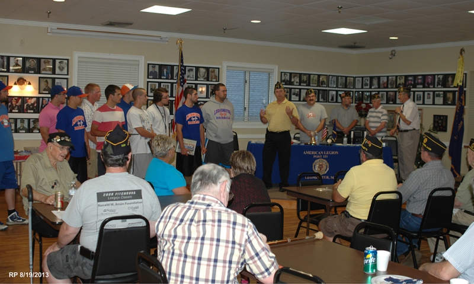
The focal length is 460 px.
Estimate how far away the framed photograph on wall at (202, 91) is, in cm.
1046.9
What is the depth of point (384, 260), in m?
2.420
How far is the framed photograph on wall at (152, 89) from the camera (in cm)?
992.2
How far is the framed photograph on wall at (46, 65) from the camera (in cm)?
889.8
